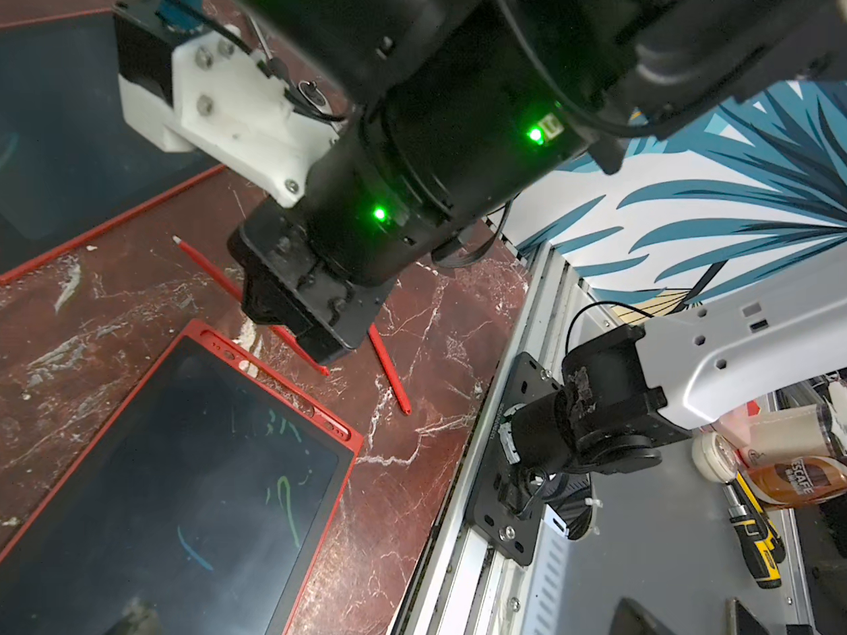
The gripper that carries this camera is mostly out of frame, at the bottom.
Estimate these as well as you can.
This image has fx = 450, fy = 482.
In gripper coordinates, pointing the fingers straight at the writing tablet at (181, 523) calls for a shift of 11.3 cm left and 10.1 cm down.
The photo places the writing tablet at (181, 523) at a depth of 25.3 cm.
